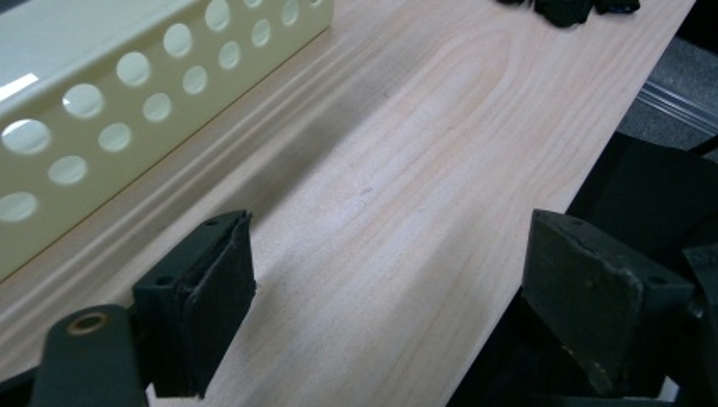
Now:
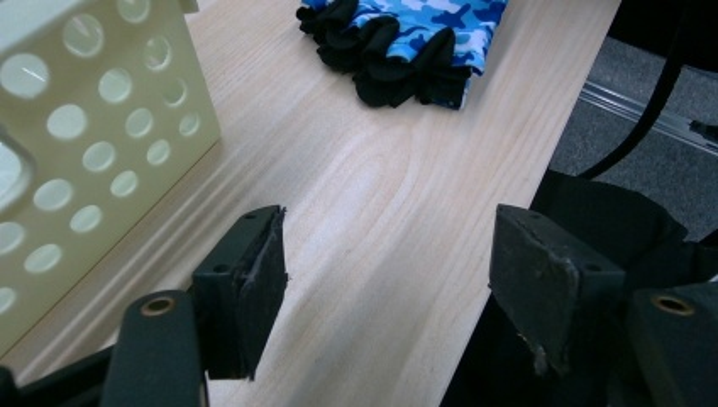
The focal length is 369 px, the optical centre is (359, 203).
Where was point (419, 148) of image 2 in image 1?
[517, 53]
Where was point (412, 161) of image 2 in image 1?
[510, 63]
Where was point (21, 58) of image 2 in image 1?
out of view
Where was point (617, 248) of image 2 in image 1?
[686, 209]
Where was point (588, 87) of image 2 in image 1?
[647, 88]
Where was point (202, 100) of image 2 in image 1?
out of view
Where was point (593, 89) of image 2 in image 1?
[655, 90]
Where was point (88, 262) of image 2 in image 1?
[219, 104]
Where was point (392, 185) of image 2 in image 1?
[491, 80]
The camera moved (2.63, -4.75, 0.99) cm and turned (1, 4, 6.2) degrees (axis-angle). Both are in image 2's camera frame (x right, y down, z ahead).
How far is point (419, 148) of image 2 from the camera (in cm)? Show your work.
Same point in image 1: (517, 53)
Lens distortion: small
Corrected for the turn = (517, 53) rotated by (-1, -4, -6.2) degrees = (470, 50)
Parallax in y = 50 - 148 = -98 px
Pixels from centre = 50 - 203 = -153 px
Depth = (focal length · move down - pixels from centre · move ahead) / parallax = (369 · (-4.75) - (-153) · 0.99) / (-98) = (-1752.75 - (-151.47)) / (-98) = -1601.28 / (-98) = 16.3 cm
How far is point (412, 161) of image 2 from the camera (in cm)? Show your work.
Same point in image 1: (510, 63)
Lens distortion: small
Corrected for the turn = (510, 63) rotated by (-1, -4, -6.2) degrees = (465, 60)
Parallax in y = 60 - 161 = -101 px
Pixels from centre = 60 - 203 = -143 px
Depth = (focal length · move down - pixels from centre · move ahead) / parallax = (369 · (-4.75) - (-143) · 0.99) / (-101) = (-1752.75 - (-141.57)) / (-101) = -1611.18 / (-101) = 16.0 cm
